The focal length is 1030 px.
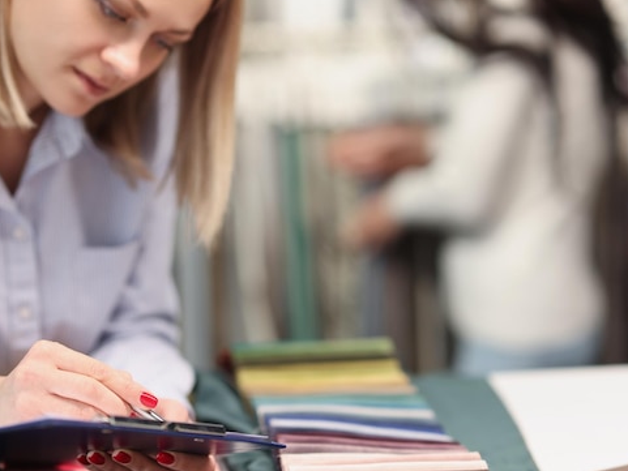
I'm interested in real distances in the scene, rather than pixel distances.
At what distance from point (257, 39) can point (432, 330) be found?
80cm

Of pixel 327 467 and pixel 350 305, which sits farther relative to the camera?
pixel 350 305

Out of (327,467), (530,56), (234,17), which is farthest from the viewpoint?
(530,56)

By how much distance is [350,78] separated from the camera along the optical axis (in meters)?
2.39

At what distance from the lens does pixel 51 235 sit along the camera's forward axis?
1.28 m

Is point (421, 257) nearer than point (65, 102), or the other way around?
point (65, 102)

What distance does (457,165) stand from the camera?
233 centimetres

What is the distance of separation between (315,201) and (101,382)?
4.83 ft

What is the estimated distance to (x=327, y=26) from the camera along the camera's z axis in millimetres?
2395

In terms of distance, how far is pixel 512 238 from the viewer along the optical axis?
236 cm

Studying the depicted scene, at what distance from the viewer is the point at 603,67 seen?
2.37 metres

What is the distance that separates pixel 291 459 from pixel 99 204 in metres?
0.48

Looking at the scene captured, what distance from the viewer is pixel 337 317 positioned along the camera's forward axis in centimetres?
244

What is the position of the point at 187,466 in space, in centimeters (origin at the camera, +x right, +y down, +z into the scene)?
(-13, 23, 102)

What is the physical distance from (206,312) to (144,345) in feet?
3.37

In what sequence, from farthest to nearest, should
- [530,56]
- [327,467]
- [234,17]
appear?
[530,56] > [234,17] > [327,467]

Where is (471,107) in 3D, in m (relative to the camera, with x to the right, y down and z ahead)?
(0.36, -0.29, 2.33)

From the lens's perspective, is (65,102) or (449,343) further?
(449,343)

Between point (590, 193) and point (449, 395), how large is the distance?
110cm

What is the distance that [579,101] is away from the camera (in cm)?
233

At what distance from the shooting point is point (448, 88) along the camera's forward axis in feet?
7.91

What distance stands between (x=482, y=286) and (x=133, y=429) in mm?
1618

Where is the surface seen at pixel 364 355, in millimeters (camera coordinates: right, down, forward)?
(73, 173, 1485)
